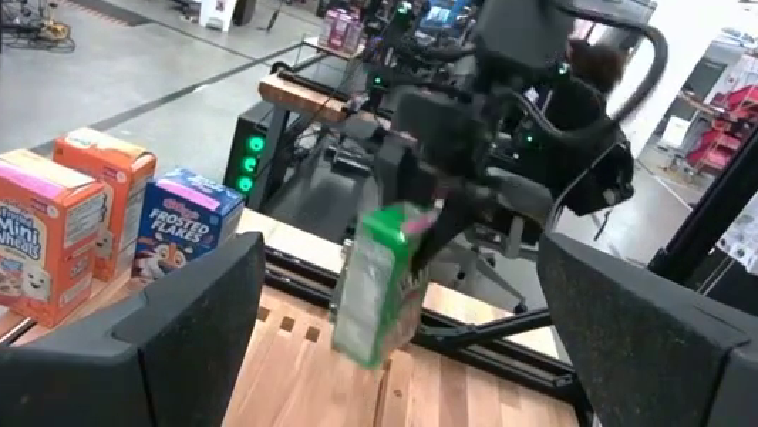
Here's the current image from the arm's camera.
Input: So in this shot, is the blue cereal box at (x=194, y=208) right or left of the orange cereal box at (x=39, y=199)?
Output: right
Input: Will the fingertips go beyond the orange cereal box at (x=39, y=199) if the gripper is pushed forward 80 mm?
Output: nope
